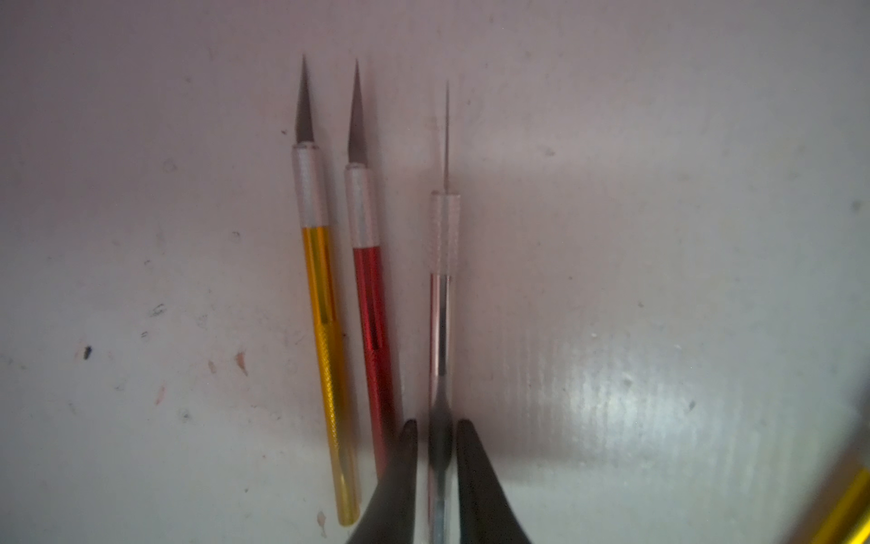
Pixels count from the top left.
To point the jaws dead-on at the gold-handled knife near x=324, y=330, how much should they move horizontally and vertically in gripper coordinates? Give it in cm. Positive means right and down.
(-3.4, -3.1)

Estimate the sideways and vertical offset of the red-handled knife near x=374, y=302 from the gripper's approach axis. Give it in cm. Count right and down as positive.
(-1.8, -4.0)

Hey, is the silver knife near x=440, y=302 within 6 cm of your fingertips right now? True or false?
True

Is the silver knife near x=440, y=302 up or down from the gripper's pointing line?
up

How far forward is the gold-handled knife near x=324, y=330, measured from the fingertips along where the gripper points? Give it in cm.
1.2

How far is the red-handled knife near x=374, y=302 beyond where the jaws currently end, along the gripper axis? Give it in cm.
1.2

